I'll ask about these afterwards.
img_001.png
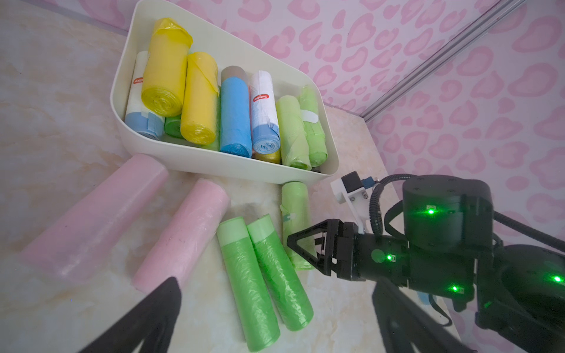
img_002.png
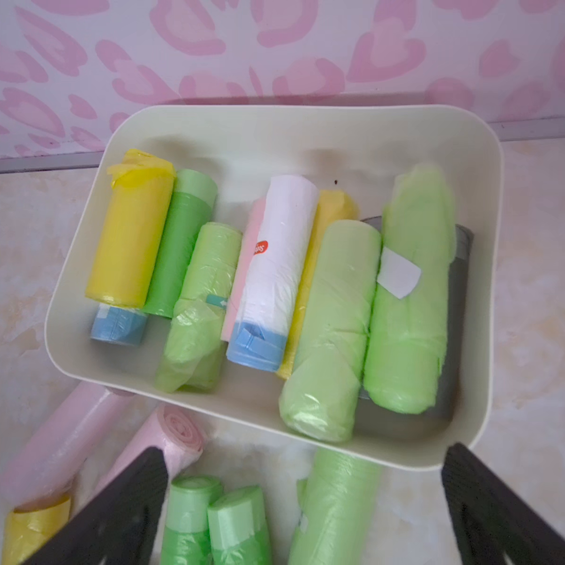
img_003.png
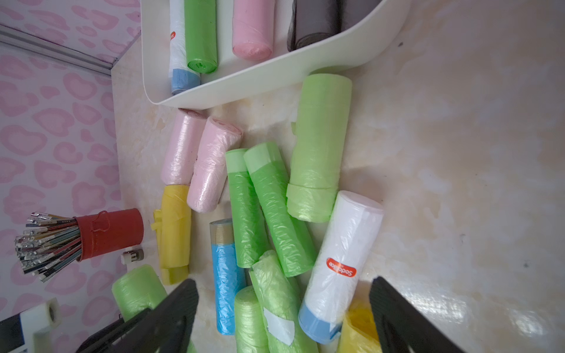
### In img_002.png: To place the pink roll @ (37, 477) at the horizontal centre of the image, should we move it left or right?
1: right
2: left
1

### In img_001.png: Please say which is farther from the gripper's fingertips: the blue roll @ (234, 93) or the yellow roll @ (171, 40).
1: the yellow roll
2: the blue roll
1

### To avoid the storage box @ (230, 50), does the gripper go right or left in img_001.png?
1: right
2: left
1

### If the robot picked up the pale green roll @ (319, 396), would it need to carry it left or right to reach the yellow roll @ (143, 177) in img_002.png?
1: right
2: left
2

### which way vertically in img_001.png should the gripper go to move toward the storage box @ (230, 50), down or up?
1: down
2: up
2

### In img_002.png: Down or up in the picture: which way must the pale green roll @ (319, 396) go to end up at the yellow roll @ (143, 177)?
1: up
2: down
1

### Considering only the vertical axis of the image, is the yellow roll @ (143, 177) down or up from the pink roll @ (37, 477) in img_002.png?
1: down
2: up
2

